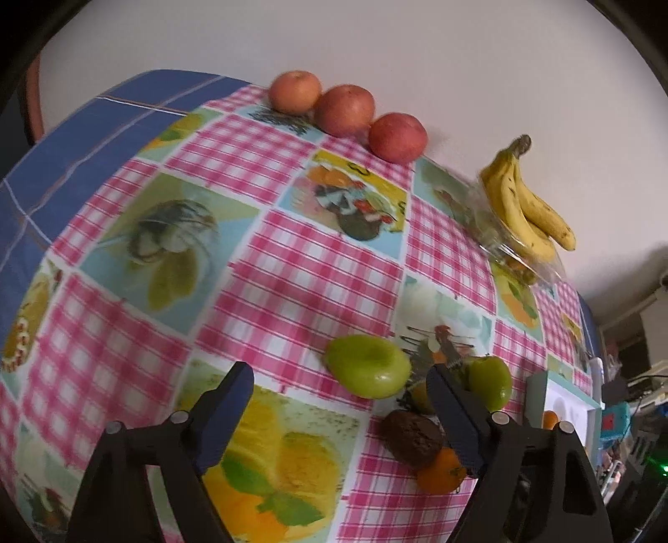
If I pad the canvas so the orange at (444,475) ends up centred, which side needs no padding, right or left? left
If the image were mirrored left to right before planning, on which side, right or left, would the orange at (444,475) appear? left
